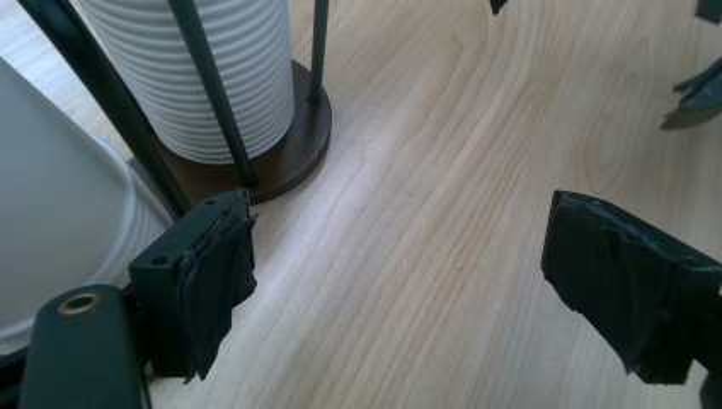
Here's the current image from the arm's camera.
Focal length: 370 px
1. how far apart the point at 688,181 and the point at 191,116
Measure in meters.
Roughly 0.29 meters.
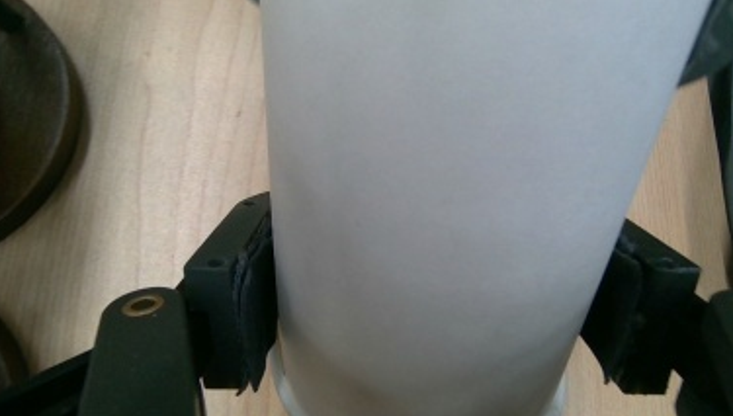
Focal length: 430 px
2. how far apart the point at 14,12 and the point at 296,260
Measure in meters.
Roughly 0.15 meters.
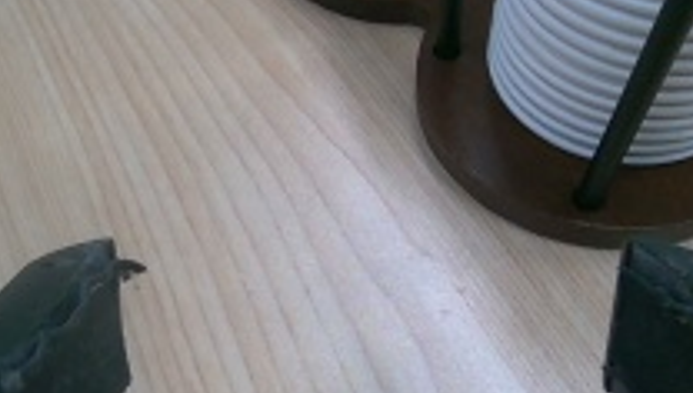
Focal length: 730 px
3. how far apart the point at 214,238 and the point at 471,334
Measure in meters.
Roughly 0.08 meters.
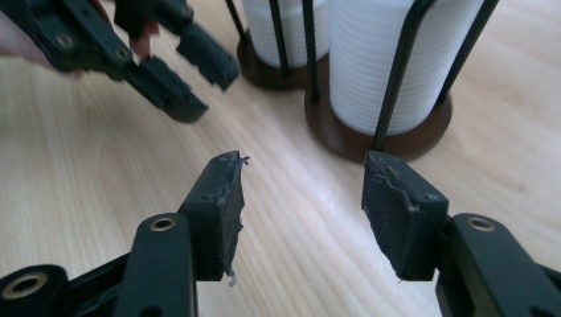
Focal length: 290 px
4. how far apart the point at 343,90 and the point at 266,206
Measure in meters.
Roughly 0.09 meters.
